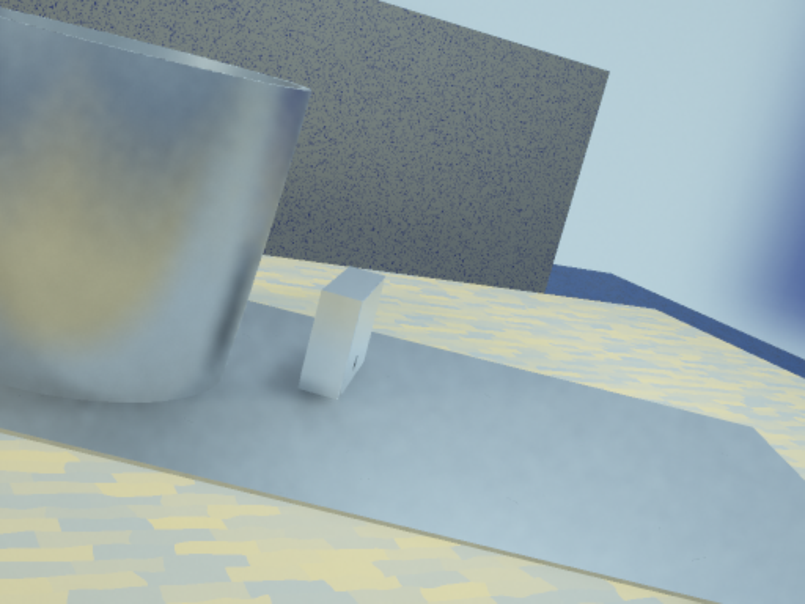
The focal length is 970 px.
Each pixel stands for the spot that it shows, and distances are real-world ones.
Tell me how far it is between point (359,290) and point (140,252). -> approx. 150 mm
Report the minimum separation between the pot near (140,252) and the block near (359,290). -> approx. 36 mm
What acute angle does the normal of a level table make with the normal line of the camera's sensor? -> approx. 77°
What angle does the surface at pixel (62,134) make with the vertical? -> approx. 4°
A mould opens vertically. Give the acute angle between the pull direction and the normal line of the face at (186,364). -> approx. 84°
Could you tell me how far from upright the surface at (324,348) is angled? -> approx. 0°
